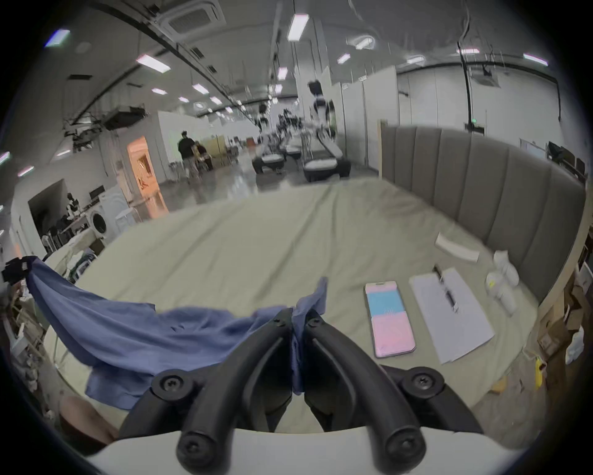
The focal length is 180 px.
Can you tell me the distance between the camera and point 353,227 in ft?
1.893

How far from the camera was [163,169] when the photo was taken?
18.123 ft

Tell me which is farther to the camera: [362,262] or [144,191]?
[144,191]

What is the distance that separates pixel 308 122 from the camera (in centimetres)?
204.5

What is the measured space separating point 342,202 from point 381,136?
1.970 ft

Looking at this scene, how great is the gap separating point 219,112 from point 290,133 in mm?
4264

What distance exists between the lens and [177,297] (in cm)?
38.4

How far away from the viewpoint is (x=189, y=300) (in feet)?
1.235

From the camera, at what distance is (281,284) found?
0.404m

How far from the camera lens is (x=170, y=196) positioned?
4.000 meters

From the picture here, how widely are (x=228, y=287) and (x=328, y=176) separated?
2.382 metres

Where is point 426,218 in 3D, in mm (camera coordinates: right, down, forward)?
(507, -75, 564)

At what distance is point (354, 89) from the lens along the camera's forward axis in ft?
8.569

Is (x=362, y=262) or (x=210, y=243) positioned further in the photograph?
(x=210, y=243)

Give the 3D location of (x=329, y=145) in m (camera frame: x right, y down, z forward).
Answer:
(0.496, -1.387, 2.384)

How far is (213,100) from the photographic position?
18.273ft

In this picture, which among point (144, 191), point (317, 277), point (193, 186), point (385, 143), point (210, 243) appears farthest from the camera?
point (144, 191)

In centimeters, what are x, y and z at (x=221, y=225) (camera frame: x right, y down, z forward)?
(-32.2, -5.0, 71.0)

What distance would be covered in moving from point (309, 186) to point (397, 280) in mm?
783

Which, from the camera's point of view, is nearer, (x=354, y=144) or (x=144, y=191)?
(x=354, y=144)

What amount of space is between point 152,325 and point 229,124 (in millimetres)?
8232

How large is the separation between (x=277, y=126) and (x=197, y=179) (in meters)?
3.457

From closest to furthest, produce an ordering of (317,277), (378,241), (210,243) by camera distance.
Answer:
1. (317,277)
2. (378,241)
3. (210,243)
